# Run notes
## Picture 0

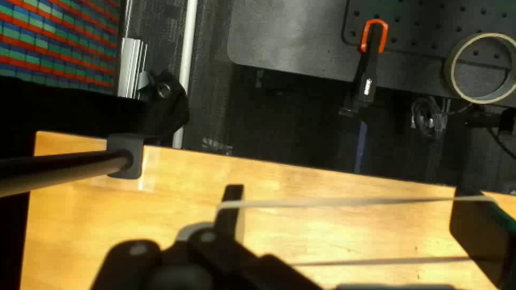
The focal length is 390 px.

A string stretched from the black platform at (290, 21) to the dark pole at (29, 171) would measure thirty-three centimetres.
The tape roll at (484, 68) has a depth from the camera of forty-six centimetres.
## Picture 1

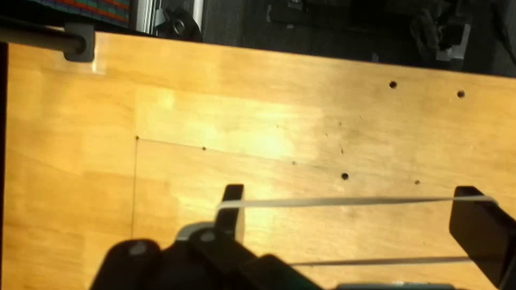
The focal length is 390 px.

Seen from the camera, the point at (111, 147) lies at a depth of fifty-nine centimetres.
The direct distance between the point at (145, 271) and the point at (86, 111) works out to fifty-five centimetres.
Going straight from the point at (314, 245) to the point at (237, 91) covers twenty-three centimetres.
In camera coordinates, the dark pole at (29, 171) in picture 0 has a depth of thirty-three centimetres.
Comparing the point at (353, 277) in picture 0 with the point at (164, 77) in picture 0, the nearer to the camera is the point at (353, 277) in picture 0.
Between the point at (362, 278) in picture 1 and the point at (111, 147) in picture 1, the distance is forty-one centimetres.
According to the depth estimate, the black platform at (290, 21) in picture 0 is forty-nine centimetres from the camera.
